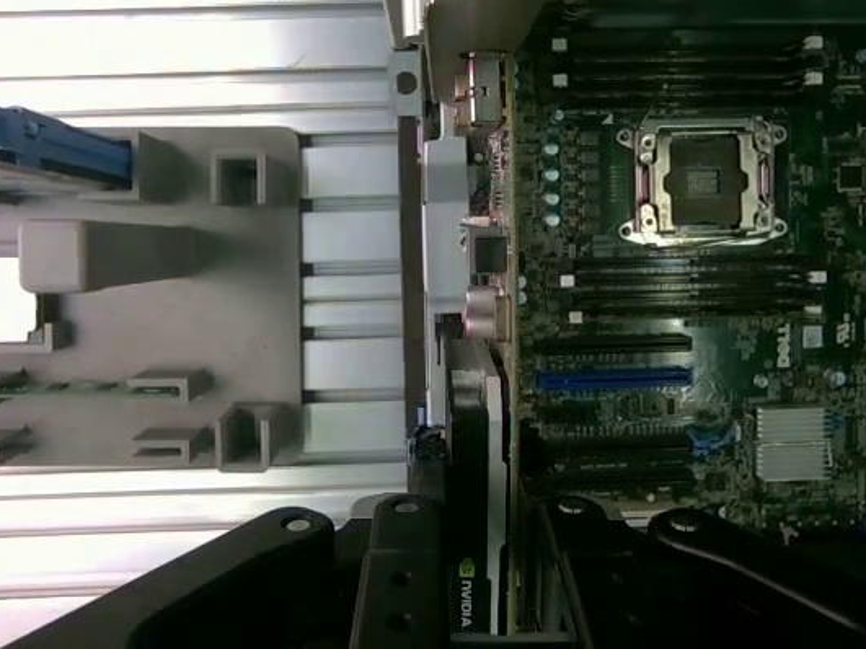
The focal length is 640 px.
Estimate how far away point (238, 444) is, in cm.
37.2
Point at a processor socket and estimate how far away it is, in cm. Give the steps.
Position in the image: (705, 180)
Opposite edges: (636, 181), (773, 181)
Apparent size = 773 - 636 = 137 px
Real size ~ 8.3 cm
Distance from the camera = focal length * real size / apparent size = 640 * 8.3 / 137 = 38.8 cm
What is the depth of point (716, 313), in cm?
38.4
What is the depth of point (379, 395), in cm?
40.3
